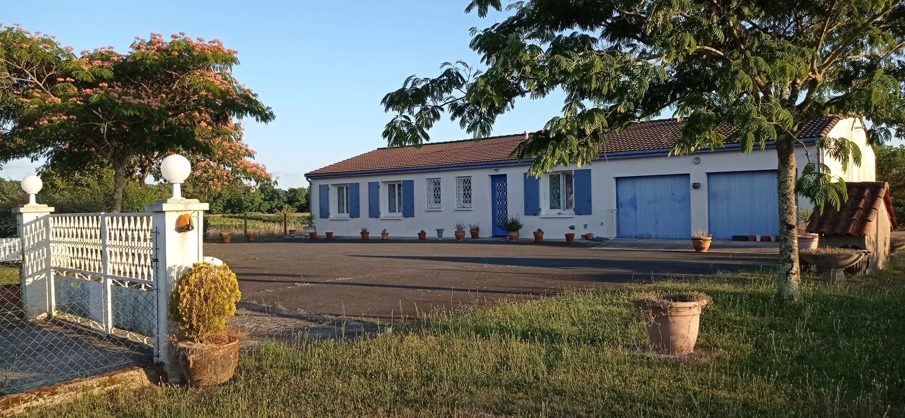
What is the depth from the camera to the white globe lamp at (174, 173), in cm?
516.0
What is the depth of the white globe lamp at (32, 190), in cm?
734.8
